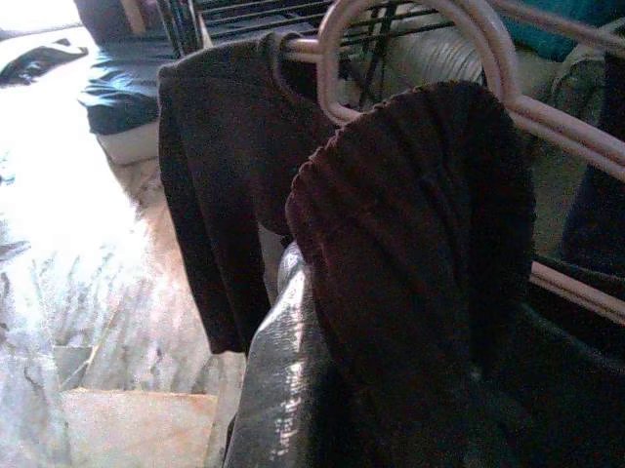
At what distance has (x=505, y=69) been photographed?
13.1cm

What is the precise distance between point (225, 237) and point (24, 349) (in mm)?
770

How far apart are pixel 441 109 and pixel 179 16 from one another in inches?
35.14

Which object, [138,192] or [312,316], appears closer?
[312,316]

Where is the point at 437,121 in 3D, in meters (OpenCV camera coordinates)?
(0.020, -0.018, 0.063)

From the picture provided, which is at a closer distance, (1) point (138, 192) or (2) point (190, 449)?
(2) point (190, 449)

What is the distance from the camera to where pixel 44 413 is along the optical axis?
717 millimetres

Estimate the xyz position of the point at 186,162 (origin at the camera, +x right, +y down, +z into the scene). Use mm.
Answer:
(-87, -50, 268)

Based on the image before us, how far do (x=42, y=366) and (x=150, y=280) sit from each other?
262 mm

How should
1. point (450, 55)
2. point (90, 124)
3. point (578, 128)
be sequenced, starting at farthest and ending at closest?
point (90, 124) > point (450, 55) > point (578, 128)

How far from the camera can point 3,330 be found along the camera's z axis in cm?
83.4

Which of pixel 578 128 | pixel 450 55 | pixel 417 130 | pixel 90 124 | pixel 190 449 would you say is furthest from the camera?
pixel 90 124

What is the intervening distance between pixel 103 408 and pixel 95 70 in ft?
3.274

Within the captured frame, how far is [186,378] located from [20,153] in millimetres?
1003

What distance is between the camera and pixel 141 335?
0.818m

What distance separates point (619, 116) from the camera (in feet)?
1.085

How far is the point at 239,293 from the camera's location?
33.3 cm

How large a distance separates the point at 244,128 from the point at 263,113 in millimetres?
18

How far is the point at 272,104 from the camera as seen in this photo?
193 millimetres

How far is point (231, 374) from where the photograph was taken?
2.486ft

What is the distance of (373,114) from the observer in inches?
2.44

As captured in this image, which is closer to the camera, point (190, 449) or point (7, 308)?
point (190, 449)

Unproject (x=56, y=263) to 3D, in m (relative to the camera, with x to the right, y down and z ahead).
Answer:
(-0.625, 0.069, 0.948)
